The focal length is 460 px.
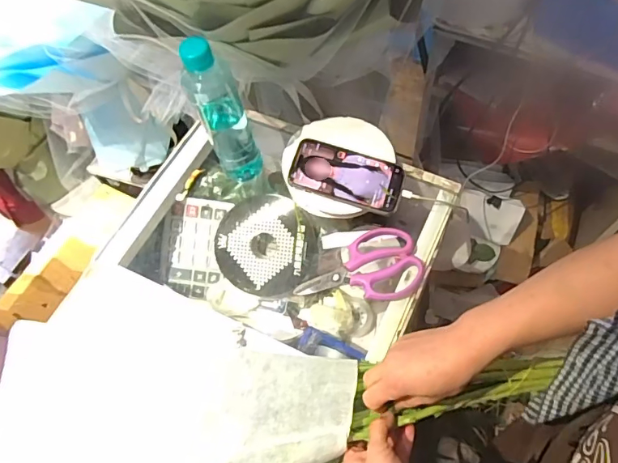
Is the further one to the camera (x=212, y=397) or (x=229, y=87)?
(x=229, y=87)

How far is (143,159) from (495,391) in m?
1.015

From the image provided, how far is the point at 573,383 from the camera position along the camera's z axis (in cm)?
41.2

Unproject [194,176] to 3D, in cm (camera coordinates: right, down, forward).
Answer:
(-16.0, -7.8, 66.8)

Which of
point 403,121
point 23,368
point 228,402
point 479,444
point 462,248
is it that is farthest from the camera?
point 403,121

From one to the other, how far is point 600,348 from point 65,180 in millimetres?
1360

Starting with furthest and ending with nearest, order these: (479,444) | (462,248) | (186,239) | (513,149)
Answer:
(479,444), (513,149), (462,248), (186,239)

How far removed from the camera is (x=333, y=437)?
1.412 ft

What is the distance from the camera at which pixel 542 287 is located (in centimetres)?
37.1

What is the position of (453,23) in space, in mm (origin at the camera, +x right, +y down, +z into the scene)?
(261, -372, 816)

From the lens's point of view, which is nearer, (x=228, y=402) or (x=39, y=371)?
(x=228, y=402)

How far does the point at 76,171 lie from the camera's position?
1337mm

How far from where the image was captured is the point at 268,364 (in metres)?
0.488

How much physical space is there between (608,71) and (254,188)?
620 millimetres

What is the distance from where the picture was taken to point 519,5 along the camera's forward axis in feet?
2.616

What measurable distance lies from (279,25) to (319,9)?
47 mm

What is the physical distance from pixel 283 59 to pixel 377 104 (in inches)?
7.85

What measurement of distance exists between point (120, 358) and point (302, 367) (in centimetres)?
24.1

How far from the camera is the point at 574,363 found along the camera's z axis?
40.2cm

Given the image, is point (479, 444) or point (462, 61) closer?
point (462, 61)

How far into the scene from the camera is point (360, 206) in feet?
1.950

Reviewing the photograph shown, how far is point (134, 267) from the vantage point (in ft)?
2.031

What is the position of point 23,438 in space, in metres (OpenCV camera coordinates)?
(-0.309, 0.226, 0.518)
